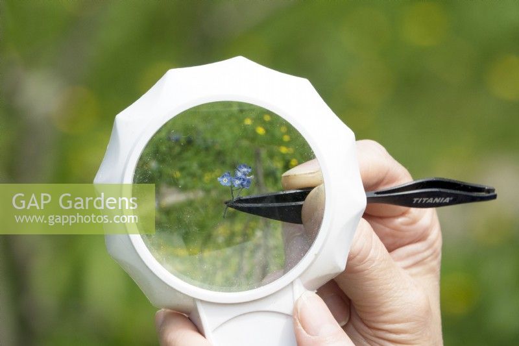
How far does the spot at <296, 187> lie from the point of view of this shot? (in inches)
about 11.8 in
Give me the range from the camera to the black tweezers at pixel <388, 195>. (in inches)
about 12.5 in
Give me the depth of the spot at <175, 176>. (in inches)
about 11.8 in
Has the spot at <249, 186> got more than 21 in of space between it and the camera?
nope
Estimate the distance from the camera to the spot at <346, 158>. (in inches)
about 11.7 in
